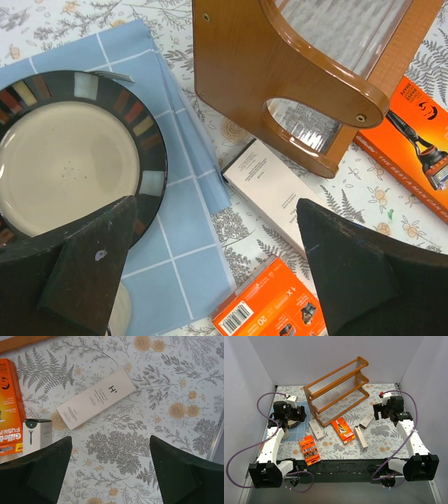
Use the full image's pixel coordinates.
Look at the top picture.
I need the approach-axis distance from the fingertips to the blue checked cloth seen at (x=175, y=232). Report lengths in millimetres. 65 millimetres
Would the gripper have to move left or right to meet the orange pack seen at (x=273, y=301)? Right
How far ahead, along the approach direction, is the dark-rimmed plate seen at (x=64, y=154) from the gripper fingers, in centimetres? 12.8 centimetres
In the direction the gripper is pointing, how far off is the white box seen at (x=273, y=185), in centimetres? 9.8 centimetres
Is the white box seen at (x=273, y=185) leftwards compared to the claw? No
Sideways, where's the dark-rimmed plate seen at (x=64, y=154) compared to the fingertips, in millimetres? Left 174 millimetres
